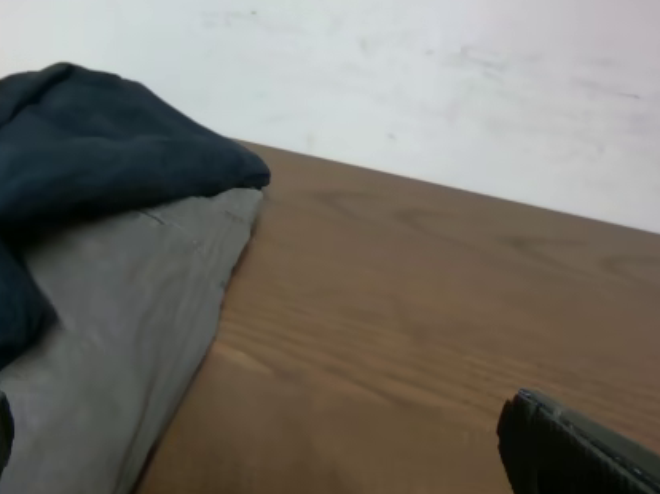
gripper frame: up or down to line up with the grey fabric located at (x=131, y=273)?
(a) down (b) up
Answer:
(a) down
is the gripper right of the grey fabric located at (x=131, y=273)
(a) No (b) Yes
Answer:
(b) Yes
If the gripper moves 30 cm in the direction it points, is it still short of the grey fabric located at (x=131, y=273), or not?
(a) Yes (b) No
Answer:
(b) No
